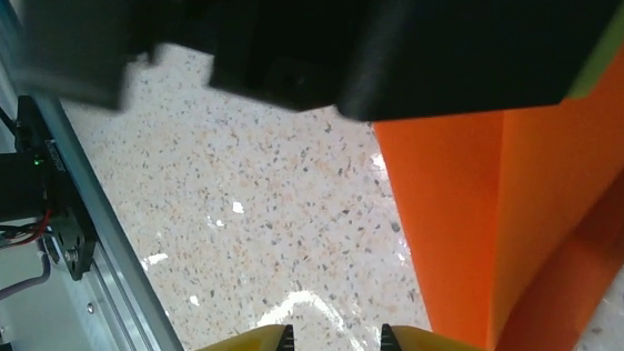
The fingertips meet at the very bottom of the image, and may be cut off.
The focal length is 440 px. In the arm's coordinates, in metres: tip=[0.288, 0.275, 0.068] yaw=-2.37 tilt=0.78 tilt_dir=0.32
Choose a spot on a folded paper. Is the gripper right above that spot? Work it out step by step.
Folded paper: at (474, 224)
Where the gripper would land: (463, 271)
Offset right in the picture: about 0.003 m
Offset up in the picture: about 0.016 m
Picture right, in the arm's axes = (cos(yaw), sin(yaw)) = (cos(-2.37), sin(-2.37)) = (-0.717, -0.697)
Picture up, in the arm's axes = (-sin(yaw), cos(yaw)) = (0.697, -0.717)
Move = offset right * picture right + offset up * picture up = 0.003 * (-0.717, -0.697) + 0.016 * (0.697, -0.717) = (0.009, -0.014) m
Goal = tip + move = (0.288, 0.275) + (0.009, -0.014) = (0.297, 0.261) m
Length of the move = sqrt(0.009^2 + (-0.014)^2) = 0.017 m
Lined up (within 0.02 m)? 0.017 < 0.02, so yes
